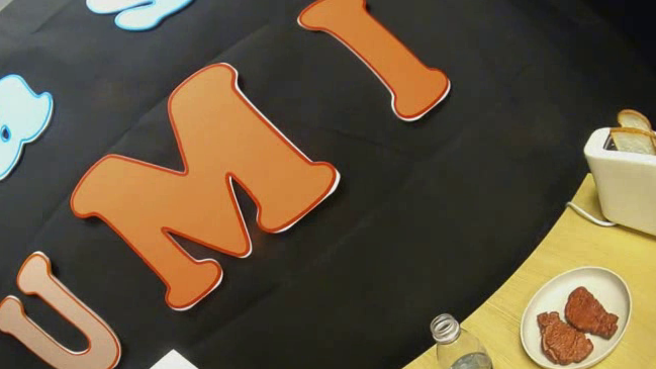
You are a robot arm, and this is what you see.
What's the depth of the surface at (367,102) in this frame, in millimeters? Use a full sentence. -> The surface at (367,102) is at a depth of 533mm.
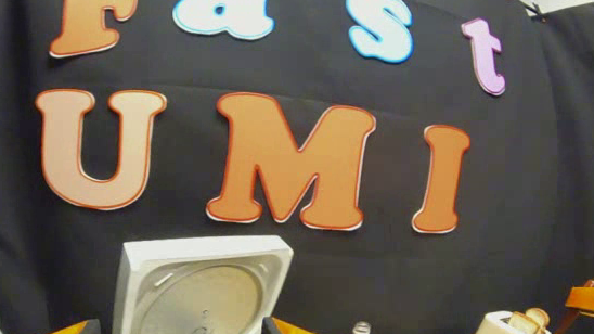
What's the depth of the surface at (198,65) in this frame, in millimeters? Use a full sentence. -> The surface at (198,65) is at a depth of 716mm.
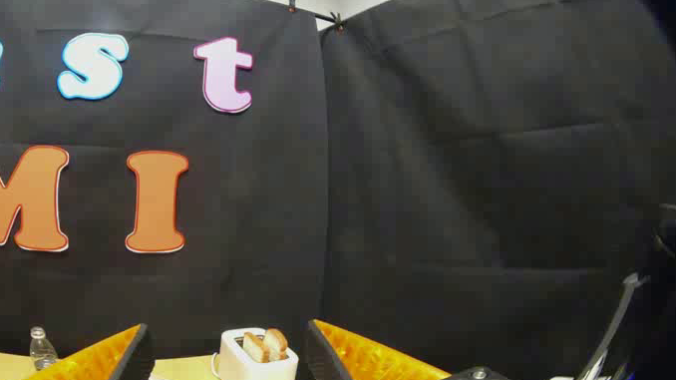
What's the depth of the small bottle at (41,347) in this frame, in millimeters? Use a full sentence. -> The small bottle at (41,347) is at a depth of 345mm.
